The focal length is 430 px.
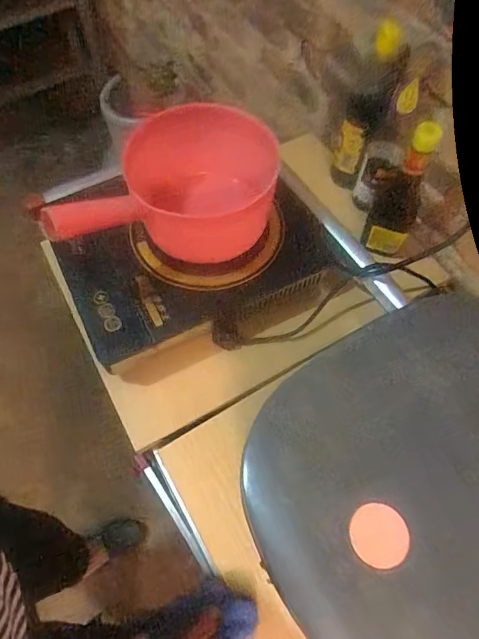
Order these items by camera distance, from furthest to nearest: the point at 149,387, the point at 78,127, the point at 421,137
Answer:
the point at 78,127, the point at 149,387, the point at 421,137

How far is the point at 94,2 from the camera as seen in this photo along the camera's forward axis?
1560 mm

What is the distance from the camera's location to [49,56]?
1.170 m

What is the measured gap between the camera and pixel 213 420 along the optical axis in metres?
0.573

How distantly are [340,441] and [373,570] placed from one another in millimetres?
83

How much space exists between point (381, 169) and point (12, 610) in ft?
2.246

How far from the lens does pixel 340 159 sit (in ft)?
2.360

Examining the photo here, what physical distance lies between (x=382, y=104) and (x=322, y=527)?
0.574 meters

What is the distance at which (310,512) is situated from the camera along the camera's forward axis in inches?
11.47

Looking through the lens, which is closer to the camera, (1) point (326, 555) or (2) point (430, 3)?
(1) point (326, 555)

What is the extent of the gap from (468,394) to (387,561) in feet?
0.472

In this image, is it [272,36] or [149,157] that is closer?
[149,157]

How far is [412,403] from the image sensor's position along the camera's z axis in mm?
342

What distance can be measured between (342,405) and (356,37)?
2.001 feet

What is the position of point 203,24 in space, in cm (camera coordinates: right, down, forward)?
(-9.6, -77.8, 114.6)

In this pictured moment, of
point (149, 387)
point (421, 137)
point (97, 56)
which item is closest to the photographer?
point (421, 137)

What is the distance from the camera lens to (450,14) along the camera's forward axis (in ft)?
1.697

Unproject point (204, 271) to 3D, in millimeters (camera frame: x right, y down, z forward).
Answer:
(-48, -66, 597)

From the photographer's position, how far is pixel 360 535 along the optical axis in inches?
11.23

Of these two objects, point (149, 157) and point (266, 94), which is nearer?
point (149, 157)

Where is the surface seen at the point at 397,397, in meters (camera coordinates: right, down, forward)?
(0.125, 0.061, 0.344)

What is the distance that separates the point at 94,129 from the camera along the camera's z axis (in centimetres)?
91.1

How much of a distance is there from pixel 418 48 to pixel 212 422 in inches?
21.67
